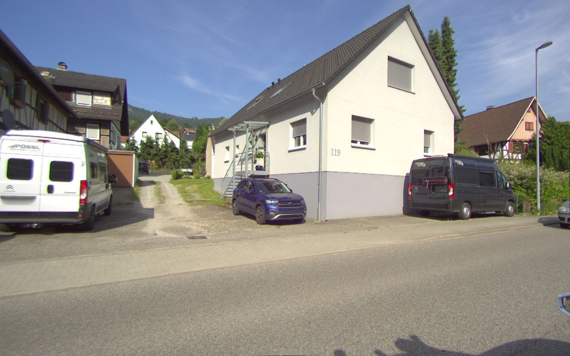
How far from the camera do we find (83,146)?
833 centimetres

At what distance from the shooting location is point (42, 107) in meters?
15.5

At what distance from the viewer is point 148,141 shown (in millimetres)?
50475

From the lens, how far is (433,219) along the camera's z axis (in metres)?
11.5

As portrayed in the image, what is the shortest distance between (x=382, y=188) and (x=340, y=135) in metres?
3.17

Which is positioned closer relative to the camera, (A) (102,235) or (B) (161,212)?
(A) (102,235)

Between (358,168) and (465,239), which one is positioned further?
(358,168)

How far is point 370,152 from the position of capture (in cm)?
1248

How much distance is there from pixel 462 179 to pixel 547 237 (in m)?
3.85

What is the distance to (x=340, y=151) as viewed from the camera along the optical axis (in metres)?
11.6

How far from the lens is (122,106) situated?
31.6 metres

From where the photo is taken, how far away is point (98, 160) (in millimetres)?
10079

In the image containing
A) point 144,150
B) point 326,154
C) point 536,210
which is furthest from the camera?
point 144,150

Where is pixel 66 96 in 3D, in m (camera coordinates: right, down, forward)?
(-18.96, -6.92, 25.05)

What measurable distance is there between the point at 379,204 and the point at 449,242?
547 centimetres

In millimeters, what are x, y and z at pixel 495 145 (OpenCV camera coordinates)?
(24243, -3906, 34015)

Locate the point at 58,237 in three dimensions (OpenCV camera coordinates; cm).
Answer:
(-574, 137, 732)

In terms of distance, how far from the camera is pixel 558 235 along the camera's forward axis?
862 centimetres

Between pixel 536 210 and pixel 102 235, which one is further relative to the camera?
pixel 536 210

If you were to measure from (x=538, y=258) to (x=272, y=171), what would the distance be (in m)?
10.6

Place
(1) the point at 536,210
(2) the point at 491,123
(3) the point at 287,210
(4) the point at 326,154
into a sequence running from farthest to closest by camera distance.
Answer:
(2) the point at 491,123 > (1) the point at 536,210 > (4) the point at 326,154 > (3) the point at 287,210

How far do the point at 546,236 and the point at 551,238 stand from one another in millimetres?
314

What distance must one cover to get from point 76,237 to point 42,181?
1.58m
